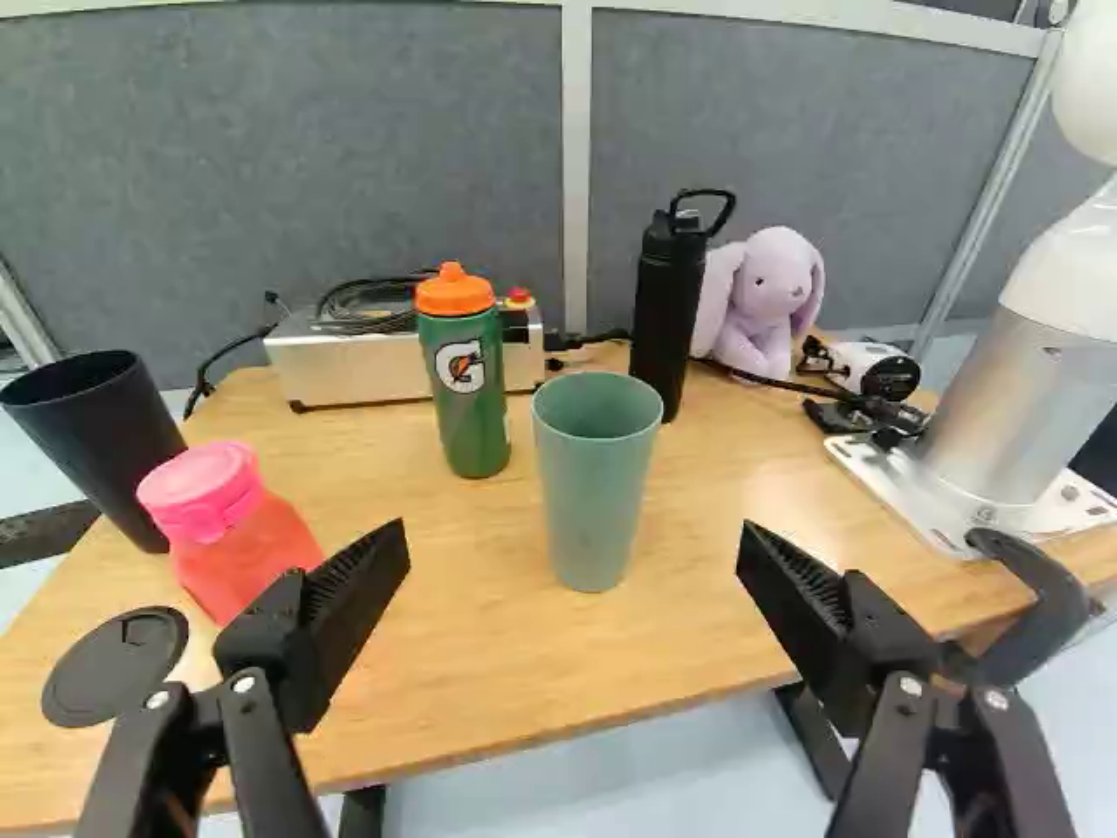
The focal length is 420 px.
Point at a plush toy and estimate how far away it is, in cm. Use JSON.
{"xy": [765, 280], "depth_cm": 55.8}
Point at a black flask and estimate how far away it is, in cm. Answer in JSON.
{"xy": [672, 257], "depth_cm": 42.3}
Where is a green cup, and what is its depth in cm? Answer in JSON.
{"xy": [596, 419], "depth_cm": 33.0}
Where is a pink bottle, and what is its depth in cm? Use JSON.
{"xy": [234, 536], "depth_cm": 21.2}
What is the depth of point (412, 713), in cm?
27.3
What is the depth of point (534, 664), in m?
0.300
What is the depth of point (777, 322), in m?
0.612
